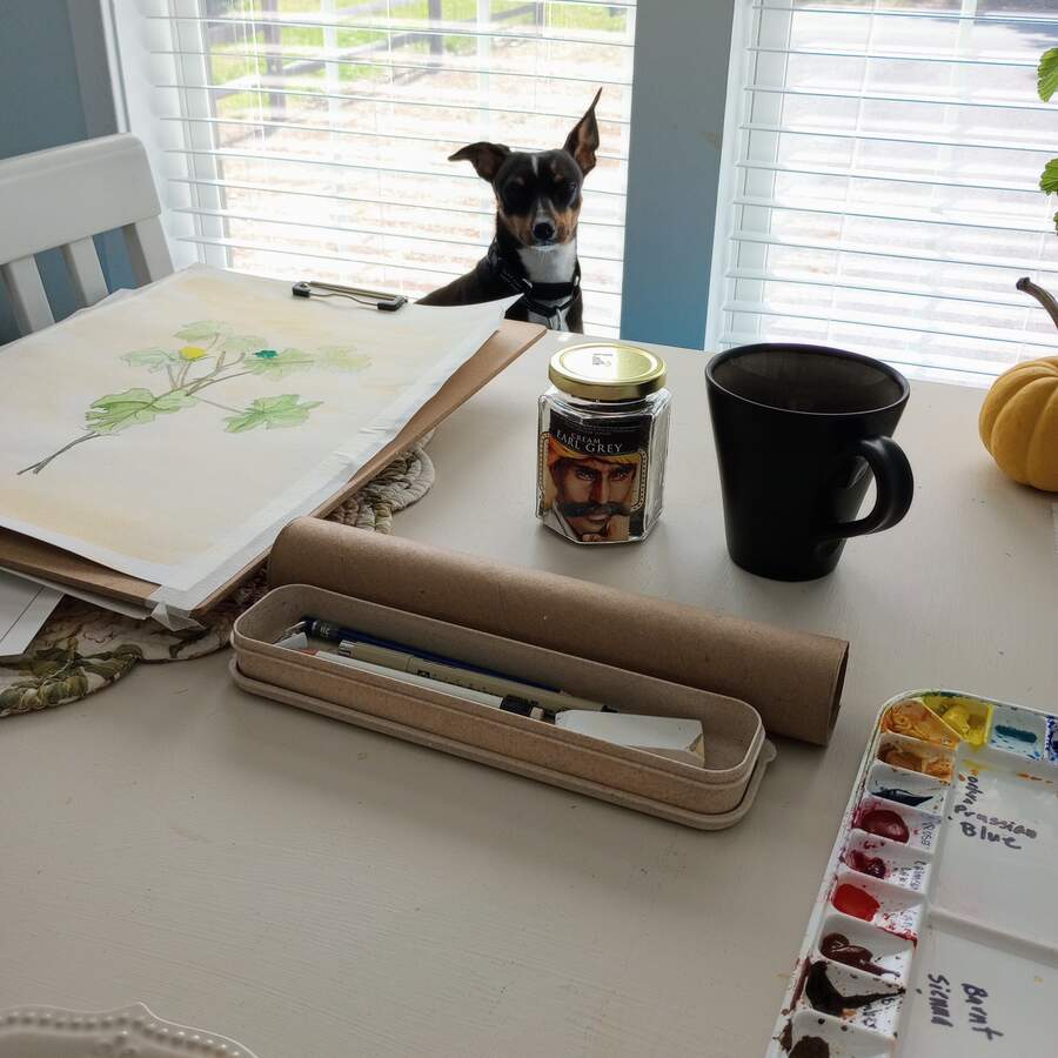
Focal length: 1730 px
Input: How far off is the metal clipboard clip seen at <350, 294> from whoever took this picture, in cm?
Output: 119.9 cm
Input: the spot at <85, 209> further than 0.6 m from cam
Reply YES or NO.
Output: YES
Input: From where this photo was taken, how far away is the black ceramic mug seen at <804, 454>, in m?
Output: 0.864 m
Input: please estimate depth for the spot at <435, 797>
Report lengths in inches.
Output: 30.5 in
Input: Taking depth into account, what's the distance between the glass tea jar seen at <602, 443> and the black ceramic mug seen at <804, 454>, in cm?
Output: 10.9 cm
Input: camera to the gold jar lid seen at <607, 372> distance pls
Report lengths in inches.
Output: 35.9 in
